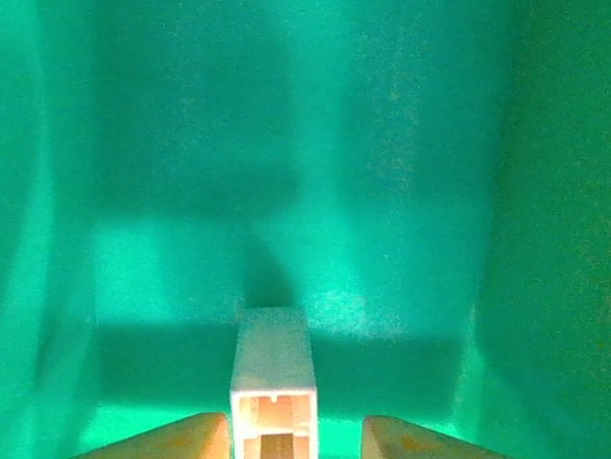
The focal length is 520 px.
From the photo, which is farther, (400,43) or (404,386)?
(404,386)

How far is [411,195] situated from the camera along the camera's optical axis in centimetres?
12.6

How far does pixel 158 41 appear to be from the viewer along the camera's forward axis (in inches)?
4.42

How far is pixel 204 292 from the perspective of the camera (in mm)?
128

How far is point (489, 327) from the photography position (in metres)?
0.13

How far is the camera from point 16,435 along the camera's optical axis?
0.09 meters

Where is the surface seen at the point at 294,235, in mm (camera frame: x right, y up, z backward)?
(-3, -2, -127)

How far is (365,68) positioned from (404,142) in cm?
1.9

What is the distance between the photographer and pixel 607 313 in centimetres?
8.9

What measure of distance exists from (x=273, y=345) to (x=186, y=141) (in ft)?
0.17

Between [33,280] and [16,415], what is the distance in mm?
25

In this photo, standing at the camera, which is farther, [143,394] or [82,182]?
[143,394]

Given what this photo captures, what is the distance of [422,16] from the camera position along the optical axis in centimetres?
11.6

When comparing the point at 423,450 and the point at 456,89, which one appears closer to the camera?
the point at 423,450

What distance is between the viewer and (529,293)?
0.11 metres

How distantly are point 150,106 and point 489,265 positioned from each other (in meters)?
0.09

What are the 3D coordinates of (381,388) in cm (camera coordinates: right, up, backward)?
(2.0, -4.3, -13.8)
